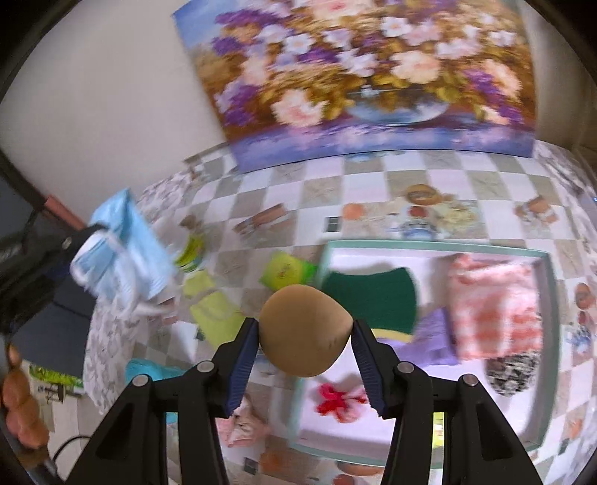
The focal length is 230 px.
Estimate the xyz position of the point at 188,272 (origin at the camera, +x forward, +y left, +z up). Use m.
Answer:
(0.367, 0.201, -0.018)

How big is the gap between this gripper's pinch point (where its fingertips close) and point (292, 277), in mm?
140

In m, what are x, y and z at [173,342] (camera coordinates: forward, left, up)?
(0.315, 0.210, -0.129)

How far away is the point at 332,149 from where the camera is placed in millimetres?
358

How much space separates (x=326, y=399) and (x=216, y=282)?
230 mm

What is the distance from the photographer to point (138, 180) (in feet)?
2.048

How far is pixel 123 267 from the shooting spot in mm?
108

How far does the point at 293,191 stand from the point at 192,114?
347 mm

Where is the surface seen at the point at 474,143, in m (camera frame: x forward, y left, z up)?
(0.267, -0.291, 0.203)

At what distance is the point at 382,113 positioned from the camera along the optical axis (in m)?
0.288

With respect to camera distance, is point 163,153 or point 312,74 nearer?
point 312,74

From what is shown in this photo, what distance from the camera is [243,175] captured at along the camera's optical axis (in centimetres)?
43.6

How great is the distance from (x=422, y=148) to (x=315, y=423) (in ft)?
1.393

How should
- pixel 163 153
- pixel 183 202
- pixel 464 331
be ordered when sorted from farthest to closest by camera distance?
pixel 163 153
pixel 183 202
pixel 464 331

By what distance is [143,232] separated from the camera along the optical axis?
11.8cm

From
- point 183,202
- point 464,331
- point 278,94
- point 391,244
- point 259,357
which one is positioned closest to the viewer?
point 464,331

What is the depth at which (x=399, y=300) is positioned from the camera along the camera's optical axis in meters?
0.198

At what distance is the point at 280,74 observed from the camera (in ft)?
0.885

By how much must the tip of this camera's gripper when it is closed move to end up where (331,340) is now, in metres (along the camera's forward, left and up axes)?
(-0.023, -0.013, -0.001)

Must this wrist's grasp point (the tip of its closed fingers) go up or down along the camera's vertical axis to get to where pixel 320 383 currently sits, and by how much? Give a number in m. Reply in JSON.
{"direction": "down", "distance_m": 0.094}

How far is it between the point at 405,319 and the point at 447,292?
7.7 cm

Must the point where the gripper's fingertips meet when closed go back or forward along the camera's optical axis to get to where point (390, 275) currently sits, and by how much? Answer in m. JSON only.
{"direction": "forward", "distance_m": 0.089}

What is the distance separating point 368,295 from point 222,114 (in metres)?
0.388

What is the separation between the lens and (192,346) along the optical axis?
300mm

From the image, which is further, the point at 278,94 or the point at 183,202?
the point at 183,202

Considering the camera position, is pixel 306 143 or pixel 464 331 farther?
pixel 306 143

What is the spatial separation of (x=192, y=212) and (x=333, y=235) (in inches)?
12.58
